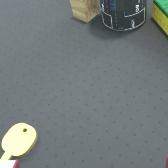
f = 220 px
Is it the case that the key at column 18, row 142 lies farther from the camera than the block at column 84, row 9?
A: No B: Yes
A
Camera distance of the point at column 56, row 117?
A: 0.198 m B: 0.282 m
A
How far is the key at column 18, row 142 located from the block at column 84, row 9?
A: 0.048 m B: 0.168 m C: 0.313 m D: 0.090 m
B
What's the depth of the point at column 65, row 129 in this frame?
A: 0.117 m B: 0.073 m C: 0.188 m D: 0.303 m
C
Find the depth of the point at column 53, row 153.
A: 0.177 m B: 0.088 m C: 0.250 m D: 0.125 m
A
